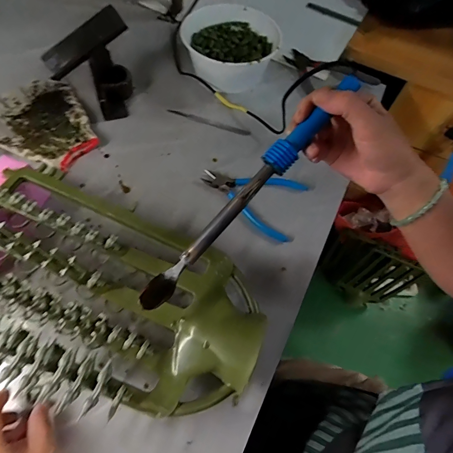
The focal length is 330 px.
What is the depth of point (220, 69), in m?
0.551
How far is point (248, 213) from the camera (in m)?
0.467
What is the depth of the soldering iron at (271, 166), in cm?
30.9
